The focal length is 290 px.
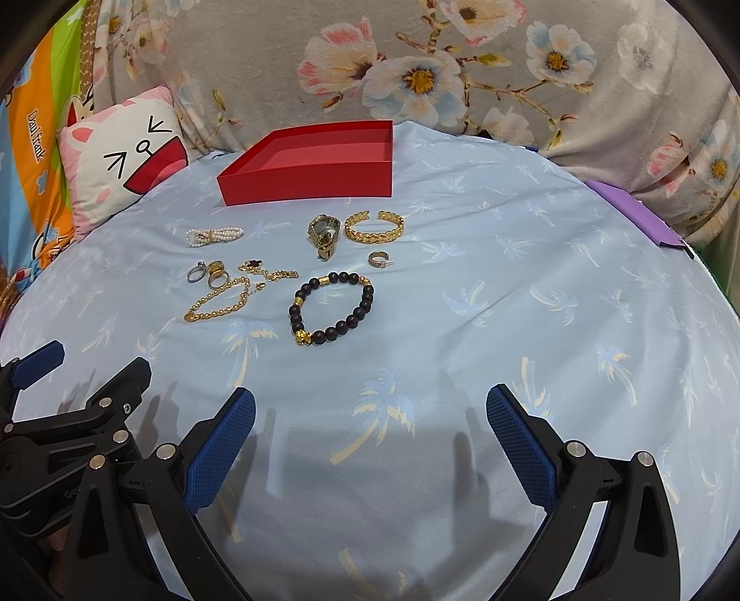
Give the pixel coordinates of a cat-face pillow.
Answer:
(123, 157)

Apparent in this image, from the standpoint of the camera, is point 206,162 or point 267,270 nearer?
point 267,270

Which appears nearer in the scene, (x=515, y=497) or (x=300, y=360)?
(x=515, y=497)

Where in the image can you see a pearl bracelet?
[214,236]

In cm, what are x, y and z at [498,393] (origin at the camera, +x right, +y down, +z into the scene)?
(5.0, 3.2, 10.1)

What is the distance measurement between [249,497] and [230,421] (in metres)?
0.054

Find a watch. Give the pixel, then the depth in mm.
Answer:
[324, 236], 255 mm

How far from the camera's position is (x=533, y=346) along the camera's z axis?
0.168 metres

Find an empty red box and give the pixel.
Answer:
[315, 162]

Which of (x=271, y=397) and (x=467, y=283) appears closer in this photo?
(x=271, y=397)

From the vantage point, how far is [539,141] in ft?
1.609

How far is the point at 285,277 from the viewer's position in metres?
0.226

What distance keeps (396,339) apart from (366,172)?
0.232 m

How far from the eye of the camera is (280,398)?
5.82 inches

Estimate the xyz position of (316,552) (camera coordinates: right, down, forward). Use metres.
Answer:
(-0.024, 0.105, 0.090)

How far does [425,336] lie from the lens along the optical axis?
17.8 centimetres

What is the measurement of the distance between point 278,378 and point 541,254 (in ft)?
0.860

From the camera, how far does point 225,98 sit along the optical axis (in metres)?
0.485

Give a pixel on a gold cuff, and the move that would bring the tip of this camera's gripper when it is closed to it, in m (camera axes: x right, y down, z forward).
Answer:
(373, 227), offset (0.001, -0.122, 0.155)

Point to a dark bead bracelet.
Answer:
(331,303)

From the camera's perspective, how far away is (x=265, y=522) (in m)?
0.099

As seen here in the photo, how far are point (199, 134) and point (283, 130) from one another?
33.1 cm

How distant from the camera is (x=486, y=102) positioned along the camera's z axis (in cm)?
46.1
